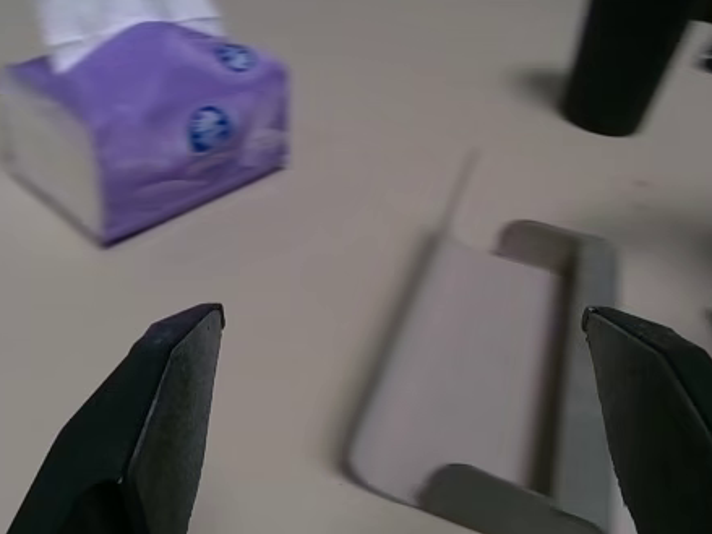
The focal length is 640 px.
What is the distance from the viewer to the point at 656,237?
34.2cm

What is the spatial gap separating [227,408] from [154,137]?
0.130 meters

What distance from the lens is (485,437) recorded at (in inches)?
9.09

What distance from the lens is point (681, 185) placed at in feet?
1.282

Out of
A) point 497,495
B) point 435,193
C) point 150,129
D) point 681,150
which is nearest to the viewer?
point 497,495

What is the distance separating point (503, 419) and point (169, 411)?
0.175 metres

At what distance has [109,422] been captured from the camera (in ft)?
0.264

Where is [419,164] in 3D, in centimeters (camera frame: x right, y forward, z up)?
(3.8, 38.1, 6.2)

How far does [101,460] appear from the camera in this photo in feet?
0.243

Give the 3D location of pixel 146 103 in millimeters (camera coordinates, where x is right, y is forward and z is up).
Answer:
(-94, 279, 74)

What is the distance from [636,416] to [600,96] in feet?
1.229

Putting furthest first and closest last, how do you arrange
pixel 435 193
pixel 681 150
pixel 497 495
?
1. pixel 681 150
2. pixel 435 193
3. pixel 497 495

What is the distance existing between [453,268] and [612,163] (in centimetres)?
16.9

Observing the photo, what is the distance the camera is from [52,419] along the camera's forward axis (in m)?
0.217

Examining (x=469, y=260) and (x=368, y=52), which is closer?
(x=469, y=260)

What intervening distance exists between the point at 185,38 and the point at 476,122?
211 mm

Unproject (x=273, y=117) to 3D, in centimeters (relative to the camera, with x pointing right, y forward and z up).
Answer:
(-4.4, 33.6, 8.0)

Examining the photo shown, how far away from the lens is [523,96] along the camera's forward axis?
475mm

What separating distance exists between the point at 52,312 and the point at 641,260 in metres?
0.281

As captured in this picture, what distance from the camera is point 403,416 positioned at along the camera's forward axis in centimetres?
23.1

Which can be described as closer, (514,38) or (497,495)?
(497,495)

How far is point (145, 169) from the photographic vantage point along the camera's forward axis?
28.3cm

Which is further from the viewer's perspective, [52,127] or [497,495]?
[52,127]
